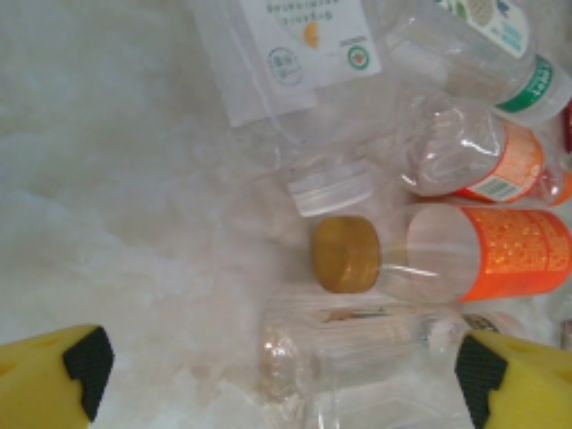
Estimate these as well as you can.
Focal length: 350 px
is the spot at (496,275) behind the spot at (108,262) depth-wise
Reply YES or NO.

YES

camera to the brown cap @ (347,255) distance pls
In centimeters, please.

16.5

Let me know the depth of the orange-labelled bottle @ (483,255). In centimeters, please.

17.9

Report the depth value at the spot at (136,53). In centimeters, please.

16.9

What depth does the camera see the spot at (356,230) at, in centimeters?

16.9

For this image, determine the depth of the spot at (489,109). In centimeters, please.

19.0

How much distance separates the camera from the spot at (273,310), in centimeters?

19.1

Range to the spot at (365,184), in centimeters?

16.7

